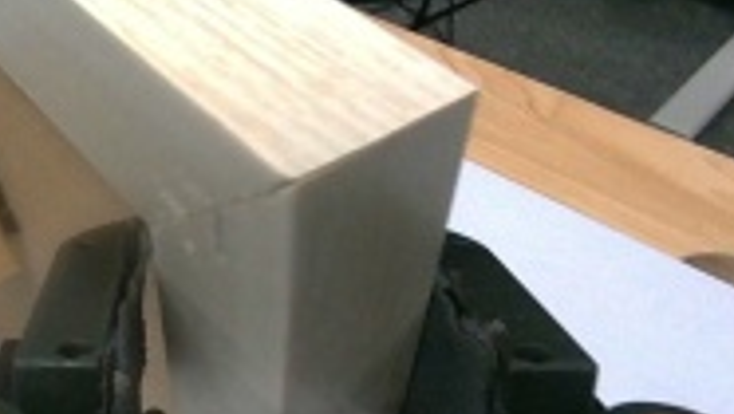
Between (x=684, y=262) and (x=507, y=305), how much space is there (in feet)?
0.937

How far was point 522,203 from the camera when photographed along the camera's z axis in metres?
0.368

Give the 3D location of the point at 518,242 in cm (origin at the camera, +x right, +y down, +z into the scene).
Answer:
(5.6, 1.4, 35.1)

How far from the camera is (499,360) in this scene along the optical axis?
0.255ft

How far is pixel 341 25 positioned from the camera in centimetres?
8.1

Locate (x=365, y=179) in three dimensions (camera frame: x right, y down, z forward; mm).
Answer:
(0, -2, 71)

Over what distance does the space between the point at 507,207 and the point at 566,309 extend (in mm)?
55

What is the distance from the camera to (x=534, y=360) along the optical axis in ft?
0.258

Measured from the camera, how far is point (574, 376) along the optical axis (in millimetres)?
76

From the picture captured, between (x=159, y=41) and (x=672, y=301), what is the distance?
0.959ft

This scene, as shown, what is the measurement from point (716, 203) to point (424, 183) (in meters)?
0.360

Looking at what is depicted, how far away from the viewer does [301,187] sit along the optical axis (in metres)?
0.066

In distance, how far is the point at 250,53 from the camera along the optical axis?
3.02 inches

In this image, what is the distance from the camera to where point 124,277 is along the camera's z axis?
8.4cm

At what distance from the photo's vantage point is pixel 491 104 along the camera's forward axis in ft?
1.472

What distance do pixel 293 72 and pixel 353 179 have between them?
1.2cm

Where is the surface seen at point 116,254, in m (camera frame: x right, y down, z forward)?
(-0.026, 0.005, 0.087)
